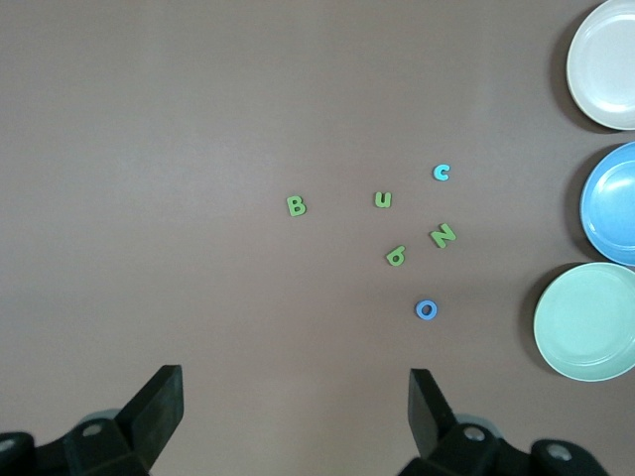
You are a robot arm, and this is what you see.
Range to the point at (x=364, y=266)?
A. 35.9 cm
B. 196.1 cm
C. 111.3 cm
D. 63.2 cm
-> D
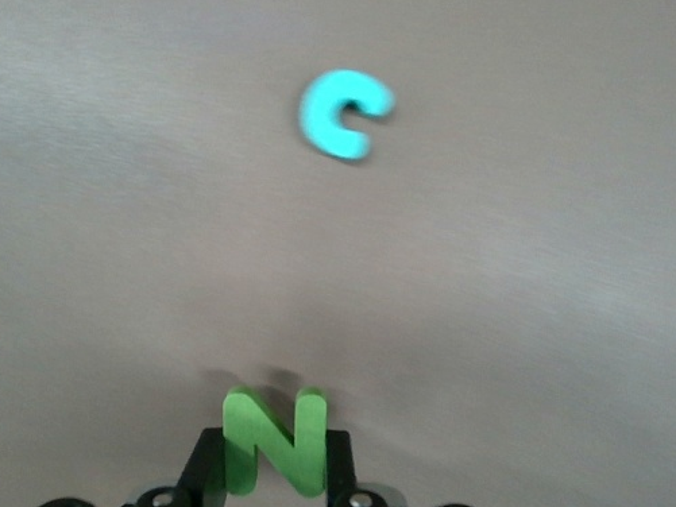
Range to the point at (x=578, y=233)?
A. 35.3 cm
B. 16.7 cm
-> B
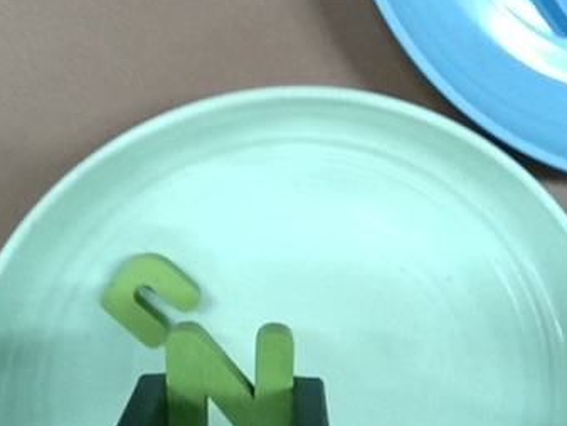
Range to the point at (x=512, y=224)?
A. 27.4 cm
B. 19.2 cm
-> B
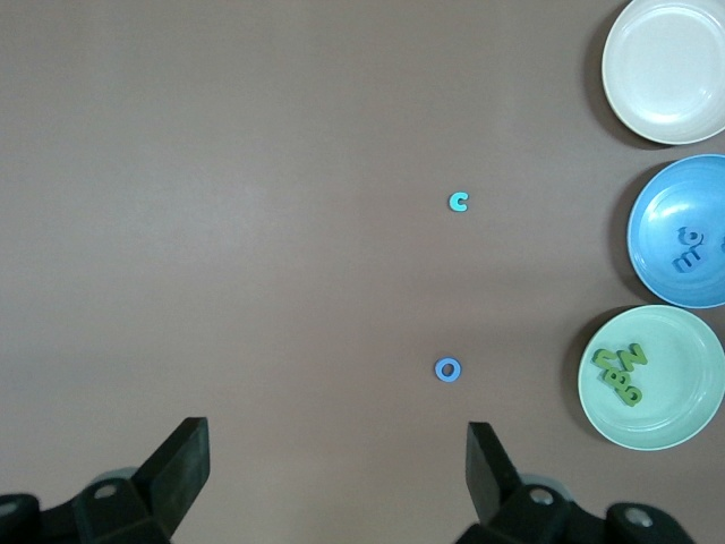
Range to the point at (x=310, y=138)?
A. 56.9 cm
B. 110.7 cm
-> A
